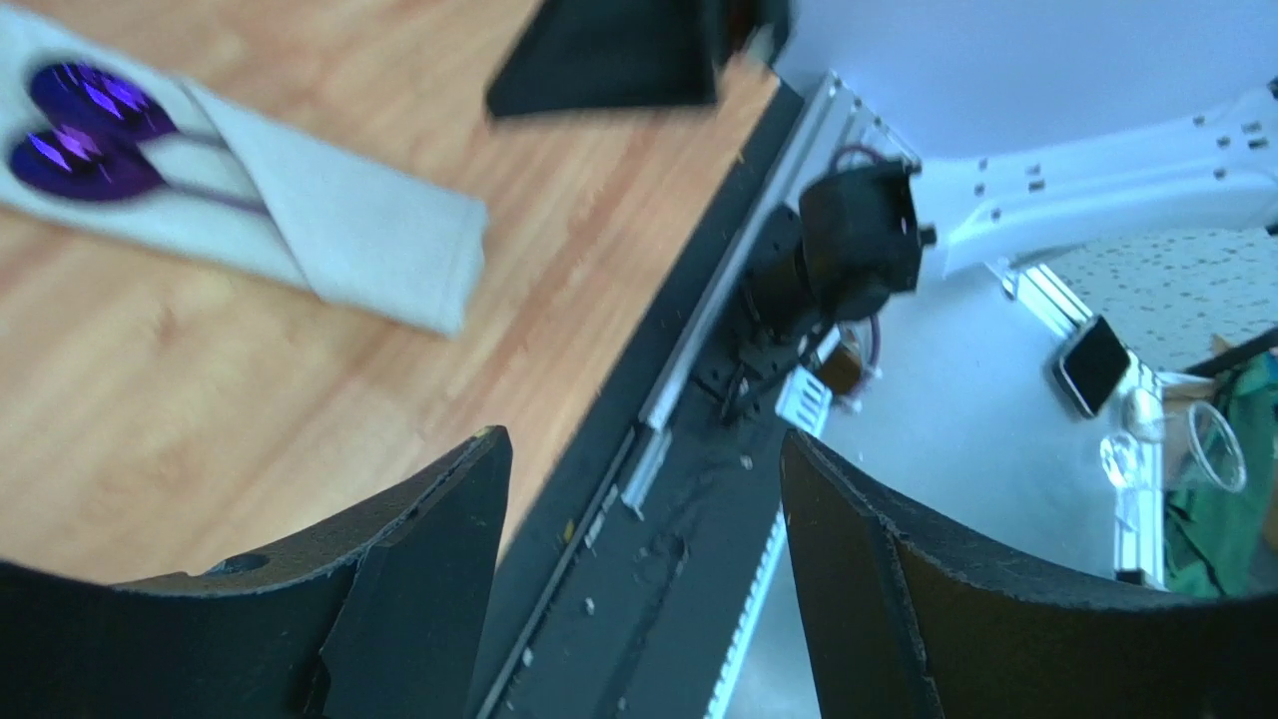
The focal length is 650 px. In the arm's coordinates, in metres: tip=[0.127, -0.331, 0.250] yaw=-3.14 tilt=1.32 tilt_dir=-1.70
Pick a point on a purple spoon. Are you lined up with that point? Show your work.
Purple spoon: pixel (86, 98)
Spot straight below the gripper: (440, 557)
Offset right in the picture ≈ -0.198 m
Offset up in the picture ≈ 0.189 m
Picture right, in the arm's axes = (cos(yaw), sin(yaw)) = (cos(-3.14), sin(-3.14)) = (-1.000, -0.002)
Picture up, in the arm's axes = (-sin(yaw), cos(yaw)) = (0.002, -1.000)
Move = offset right × picture right + offset up × picture up = -0.198 × (-1.000, -0.002) + 0.189 × (0.002, -1.000) = (0.198, -0.189) m
New position = tip + move = (0.127, -0.331) + (0.198, -0.189) = (0.325, -0.520) m
Distance to move = √(0.198² + (-0.189)²) = 0.274 m
Lined up (within 0.02 m)? 0.274 ≥ 0.02, so no
